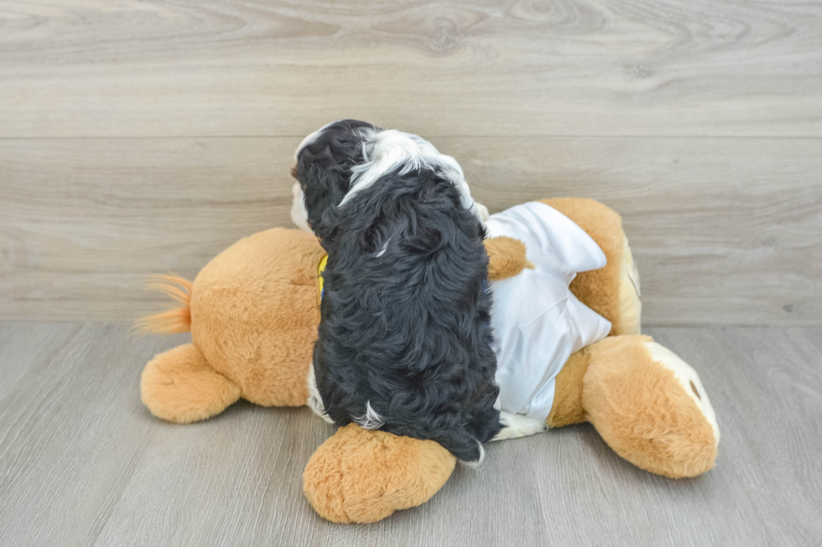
How far from the black and white puppy at [397, 288] is the white shirt on teddy bear at [540, 306]? (Unit: cm) Answer in JSON. Answer: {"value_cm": 14.5}
Quick check: the black and white puppy at [397, 288] wider than 30 centimeters? Answer in JSON. Answer: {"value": false}
Could you estimate how far the black and white puppy at [397, 288] is from the camera? (Unit: cm) Answer in JSON. Answer: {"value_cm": 53.5}
Say the depth of the white shirt on teddy bear. (Unit: cm) Answer in JSON. Answer: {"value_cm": 62.3}
